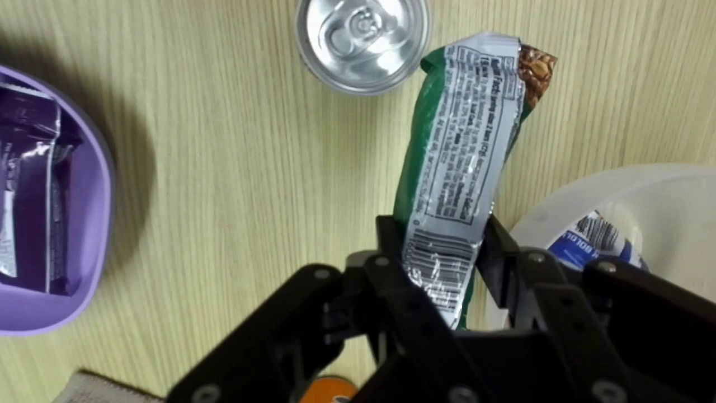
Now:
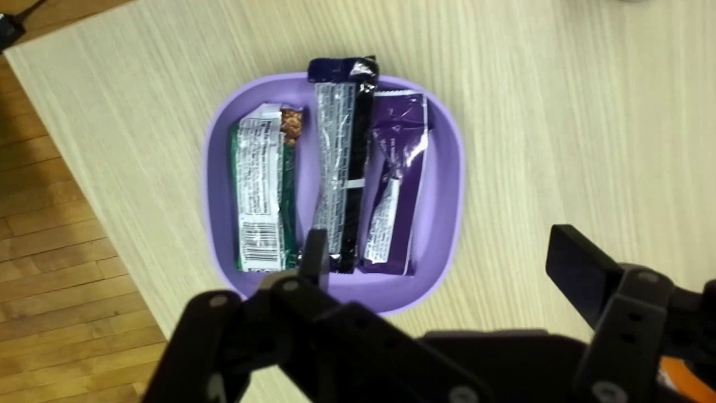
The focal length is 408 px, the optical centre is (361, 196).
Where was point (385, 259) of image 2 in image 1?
[13, 274]
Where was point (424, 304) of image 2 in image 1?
[91, 327]
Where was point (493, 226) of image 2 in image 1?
[173, 264]
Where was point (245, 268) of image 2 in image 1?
out of view
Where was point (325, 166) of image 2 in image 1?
out of view
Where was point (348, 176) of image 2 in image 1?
out of view
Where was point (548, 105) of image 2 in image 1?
[242, 156]
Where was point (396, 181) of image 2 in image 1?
[8, 193]
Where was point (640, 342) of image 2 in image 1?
on the gripper
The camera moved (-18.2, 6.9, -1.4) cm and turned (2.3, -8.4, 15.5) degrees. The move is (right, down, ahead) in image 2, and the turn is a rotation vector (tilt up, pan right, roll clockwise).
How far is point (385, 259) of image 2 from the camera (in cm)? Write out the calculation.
Match in image 1: (13, 274)
Lens distortion: small
Corrected for the turn = (13, 274) rotated by (-2.3, 8.4, -15.5) degrees = (133, 357)
Parallax in x = 133 - 385 = -252 px
Pixels from centre = 133 - 361 = -228 px
Depth = (focal length · move right - pixels from centre · move ahead) / parallax = (408 · (-18.2) - (-228) · (-1.4)) / (-252) = (-7425.6 - 319.2) / (-252) = -7744.8 / (-252) = 30.7 cm
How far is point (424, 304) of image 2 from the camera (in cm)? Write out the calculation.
Match in image 1: (91, 327)
Lens distortion: small
Corrected for the turn = (91, 327) rotated by (-2.3, 8.4, -15.5) degrees = (209, 391)
Parallax in x = 209 - 424 = -215 px
Pixels from centre = 209 - 361 = -152 px
Depth = (focal length · move right - pixels from centre · move ahead) / parallax = (408 · (-18.2) - (-152) · (-1.4)) / (-215) = (-7425.6 - 212.8) / (-215) = -7638.4 / (-215) = 35.5 cm
